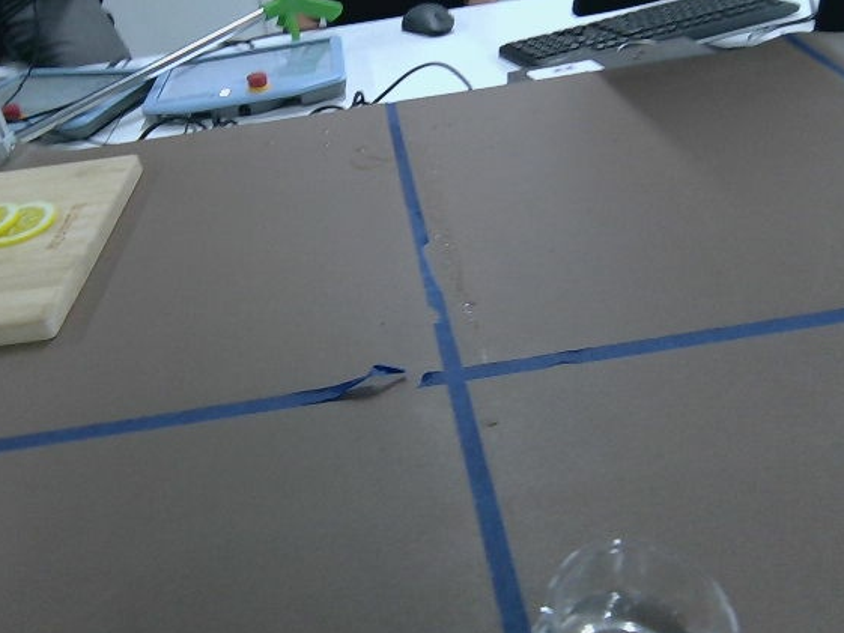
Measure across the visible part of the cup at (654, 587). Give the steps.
Real size ≈ 6.2 cm
Edges: (548, 587), (719, 587)
Size in the image = 719 - 548 = 171 px
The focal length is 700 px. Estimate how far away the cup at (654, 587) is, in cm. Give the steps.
Depth = focal length × real size / size in the image = 700 × 6.2 / 171 = 25.4 cm
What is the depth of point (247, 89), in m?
1.001
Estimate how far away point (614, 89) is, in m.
0.655
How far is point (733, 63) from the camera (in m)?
0.669
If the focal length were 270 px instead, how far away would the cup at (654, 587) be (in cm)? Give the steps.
Depth = focal length × real size / size in the image = 270 × 6.2 / 171 = 9.8 cm
